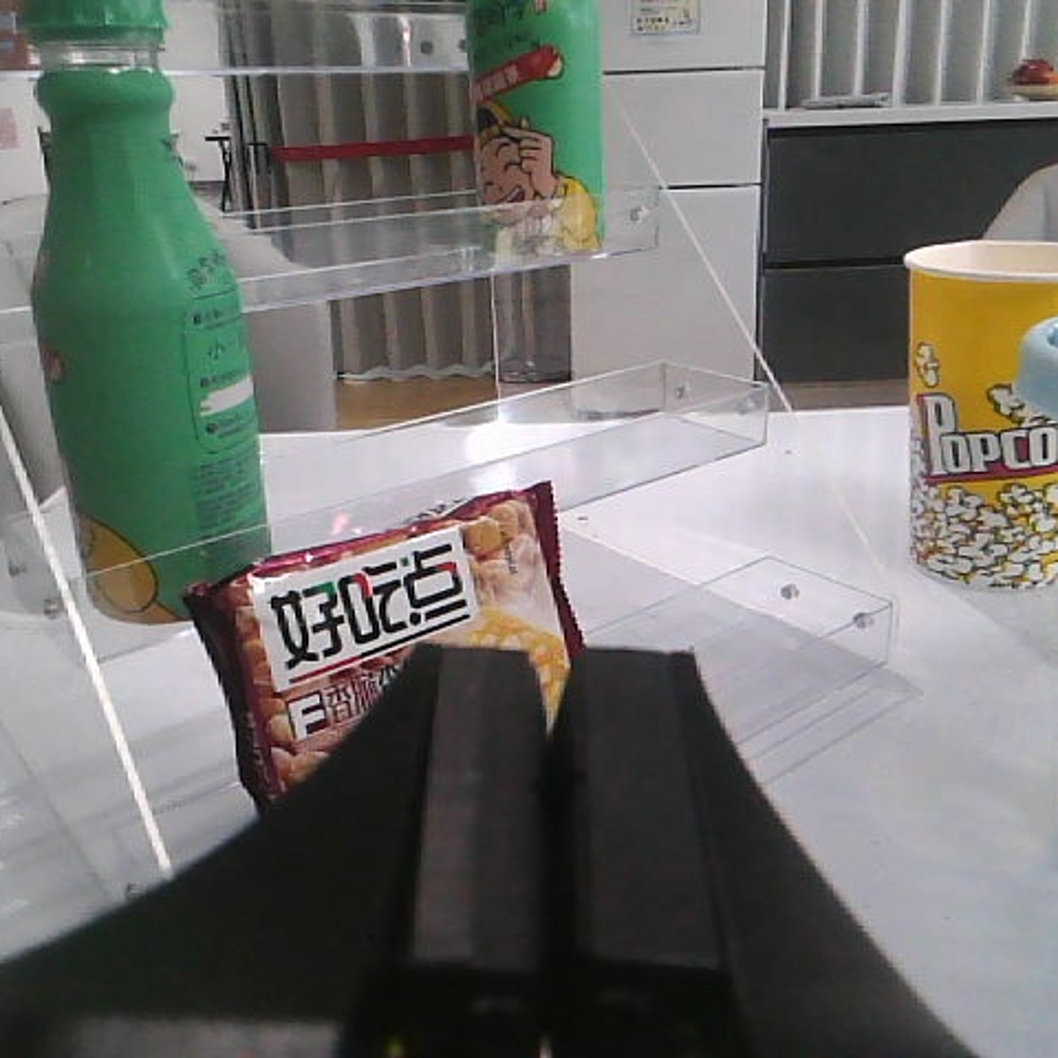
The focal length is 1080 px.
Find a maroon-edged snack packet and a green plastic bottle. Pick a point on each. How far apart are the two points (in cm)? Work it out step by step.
Maroon-edged snack packet: at (311, 629), depth ≈ 35.0 cm
Green plastic bottle: at (139, 325), depth ≈ 34.1 cm
Difference across the image ≈ 11.0 cm
Depth difference = 35.0 − 34.1 = 0.9 cm
Straight-line distance = √(difference across the image² + depth difference²) = √(11.0² + 0.9²) = 11.0 cm
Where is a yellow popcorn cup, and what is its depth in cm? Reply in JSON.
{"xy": [990, 461], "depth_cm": 56.6}
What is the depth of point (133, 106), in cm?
33.2
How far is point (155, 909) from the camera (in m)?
0.07
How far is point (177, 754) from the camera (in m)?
0.47
